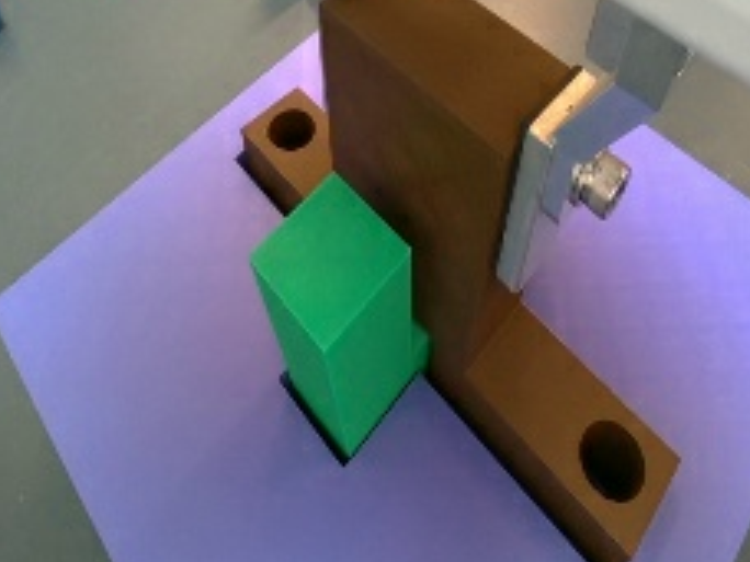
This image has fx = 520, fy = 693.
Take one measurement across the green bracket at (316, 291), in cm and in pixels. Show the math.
Physical span ≈ 6.1 cm
Edges: (266, 241), (408, 383)
Span in the image = √((408 − 266)² + (383 − 241)²) = 201 px
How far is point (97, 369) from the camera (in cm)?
17.9
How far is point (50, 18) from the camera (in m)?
0.355
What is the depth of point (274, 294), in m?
0.126
